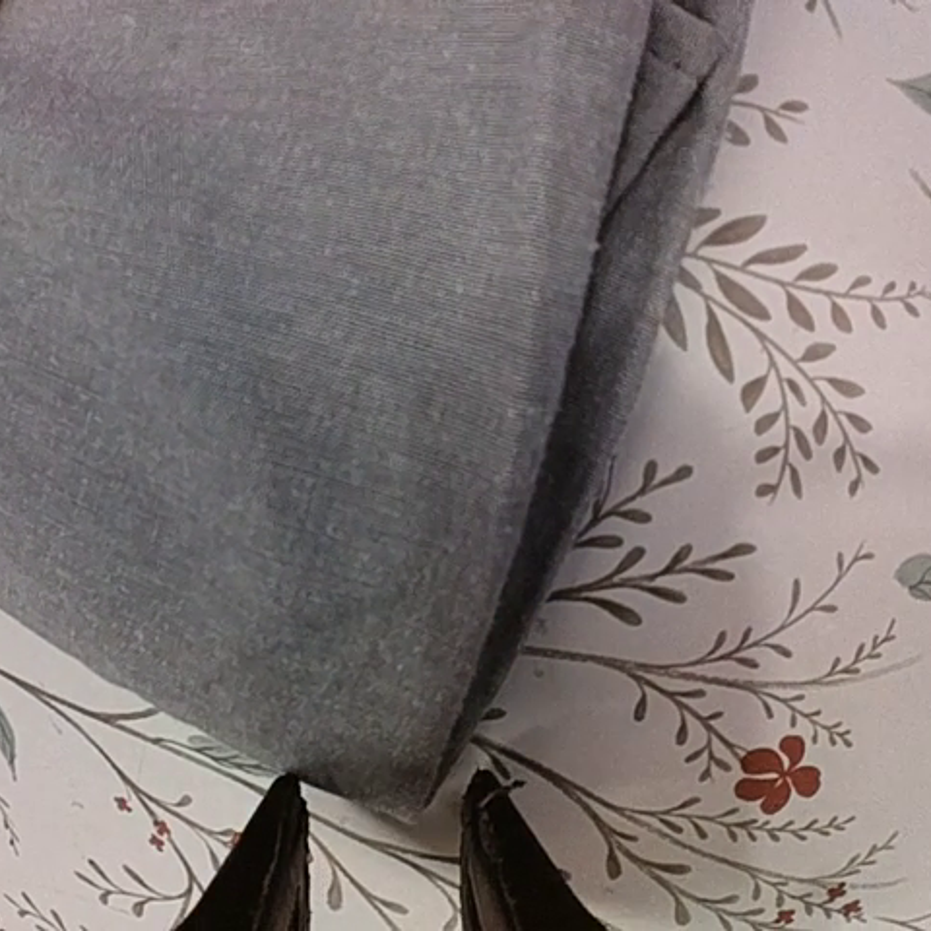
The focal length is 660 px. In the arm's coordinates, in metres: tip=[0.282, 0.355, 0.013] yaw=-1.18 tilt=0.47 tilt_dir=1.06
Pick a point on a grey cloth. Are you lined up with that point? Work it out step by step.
Grey cloth: at (225, 321)
Where the gripper would land: (382, 800)
Gap right in the picture ≈ -0.017 m
Gap up in the picture ≈ 0.071 m
Picture right, in the arm's axes = (cos(yaw), sin(yaw)) = (cos(-1.18), sin(-1.18)) = (0.381, -0.925)
Picture up, in the arm's axes = (-sin(yaw), cos(yaw)) = (0.925, 0.381)
Move = gap right × picture right + gap up × picture up = -0.017 × (0.381, -0.925) + 0.071 × (0.925, 0.381) = (0.059, 0.043) m
Target = tip + move = (0.282, 0.355) + (0.059, 0.043) = (0.341, 0.398) m
Distance to move = √(0.059² + 0.043²) = 0.073 m
Lined up (within 0.02 m)? 0.073 ≥ 0.02, so no
